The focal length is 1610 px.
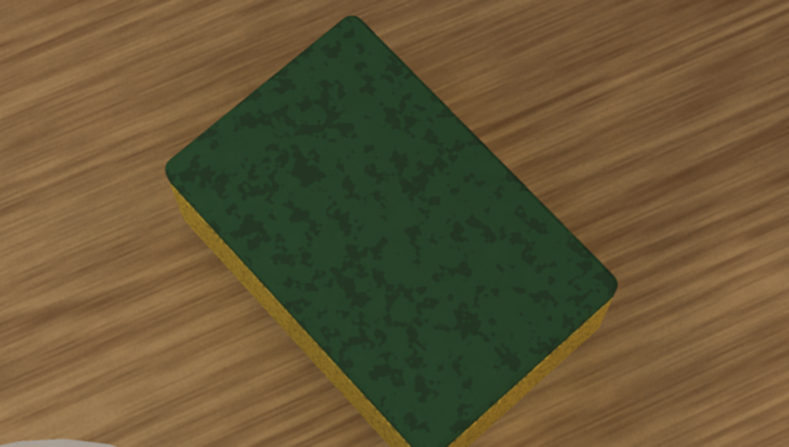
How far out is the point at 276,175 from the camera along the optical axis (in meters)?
0.368

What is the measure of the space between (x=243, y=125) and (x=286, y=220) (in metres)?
0.025

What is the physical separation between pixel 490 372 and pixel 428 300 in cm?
2.1

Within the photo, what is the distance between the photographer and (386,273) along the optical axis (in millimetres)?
360

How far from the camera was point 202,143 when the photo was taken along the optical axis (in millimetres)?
370

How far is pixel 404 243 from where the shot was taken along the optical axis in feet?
1.189

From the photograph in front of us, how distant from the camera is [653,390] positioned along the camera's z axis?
38.7 cm

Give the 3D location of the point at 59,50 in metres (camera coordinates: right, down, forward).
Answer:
(-0.087, -0.045, 0.416)

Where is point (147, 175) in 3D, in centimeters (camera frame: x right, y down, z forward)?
(-6.2, -1.2, 40.5)

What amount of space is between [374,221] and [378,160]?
15 millimetres

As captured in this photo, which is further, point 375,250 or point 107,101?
point 107,101

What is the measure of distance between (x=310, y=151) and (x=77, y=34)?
0.085m

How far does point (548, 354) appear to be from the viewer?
1.173 feet

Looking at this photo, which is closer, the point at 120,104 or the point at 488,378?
the point at 488,378

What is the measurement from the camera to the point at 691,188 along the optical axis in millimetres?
403

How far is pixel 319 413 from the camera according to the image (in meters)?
0.385

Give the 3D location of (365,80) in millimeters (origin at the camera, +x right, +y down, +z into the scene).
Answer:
(-7, -33, 375)

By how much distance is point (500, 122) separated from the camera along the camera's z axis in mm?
409

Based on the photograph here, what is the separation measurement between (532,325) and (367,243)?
0.136 feet

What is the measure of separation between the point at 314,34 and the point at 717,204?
11.1 cm

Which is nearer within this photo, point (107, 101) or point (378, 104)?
point (378, 104)
